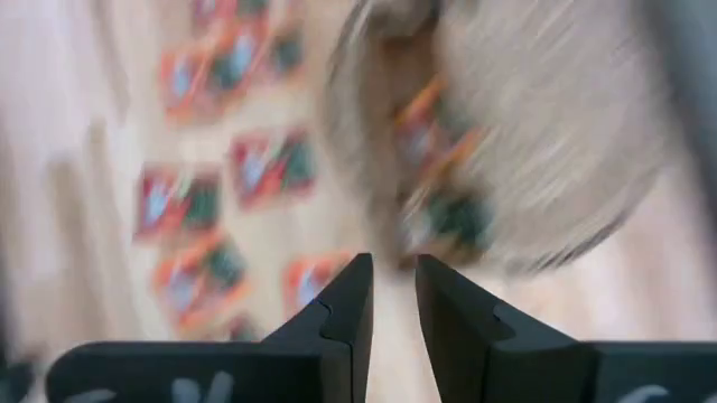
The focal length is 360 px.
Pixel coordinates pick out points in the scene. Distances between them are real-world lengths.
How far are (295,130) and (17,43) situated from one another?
0.922 feet

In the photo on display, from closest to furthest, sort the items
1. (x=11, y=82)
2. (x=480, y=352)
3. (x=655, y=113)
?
(x=480, y=352), (x=11, y=82), (x=655, y=113)

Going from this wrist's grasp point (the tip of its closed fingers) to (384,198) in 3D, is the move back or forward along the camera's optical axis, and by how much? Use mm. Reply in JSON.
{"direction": "forward", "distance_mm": 222}

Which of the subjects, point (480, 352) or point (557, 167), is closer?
point (480, 352)

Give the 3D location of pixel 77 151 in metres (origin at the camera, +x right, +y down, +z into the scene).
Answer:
(-0.274, -0.051, 0.349)

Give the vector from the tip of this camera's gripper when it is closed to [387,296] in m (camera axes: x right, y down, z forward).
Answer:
(0.017, 0.074, 0.257)

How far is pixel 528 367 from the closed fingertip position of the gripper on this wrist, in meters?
0.06

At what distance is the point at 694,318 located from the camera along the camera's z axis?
392 millimetres

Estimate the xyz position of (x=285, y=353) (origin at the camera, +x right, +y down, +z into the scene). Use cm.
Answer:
(-0.7, 1.5, 3.5)

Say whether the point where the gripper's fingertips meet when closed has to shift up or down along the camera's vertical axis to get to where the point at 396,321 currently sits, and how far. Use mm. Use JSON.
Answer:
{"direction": "down", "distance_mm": 100}

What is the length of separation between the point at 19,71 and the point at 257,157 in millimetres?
243

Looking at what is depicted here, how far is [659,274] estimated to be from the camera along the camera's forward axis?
0.39m

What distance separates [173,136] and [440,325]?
1.167 ft

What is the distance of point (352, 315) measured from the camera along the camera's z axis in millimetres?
68

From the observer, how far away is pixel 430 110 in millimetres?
372

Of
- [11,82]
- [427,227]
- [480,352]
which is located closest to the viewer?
[480,352]

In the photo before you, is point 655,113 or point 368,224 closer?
point 368,224

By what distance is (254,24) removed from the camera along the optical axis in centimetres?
37.0

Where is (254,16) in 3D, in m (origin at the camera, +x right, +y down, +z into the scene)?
(-0.108, -0.193, 0.370)

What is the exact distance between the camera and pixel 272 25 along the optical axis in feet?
1.22

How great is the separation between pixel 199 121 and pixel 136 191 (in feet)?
0.30

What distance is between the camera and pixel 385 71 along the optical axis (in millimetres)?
374

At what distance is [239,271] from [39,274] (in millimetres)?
185

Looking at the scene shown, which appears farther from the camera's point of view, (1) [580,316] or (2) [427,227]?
(1) [580,316]

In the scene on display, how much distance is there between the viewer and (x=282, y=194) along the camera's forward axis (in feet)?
1.19

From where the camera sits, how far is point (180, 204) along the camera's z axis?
1.152ft

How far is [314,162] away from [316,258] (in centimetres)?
9.6
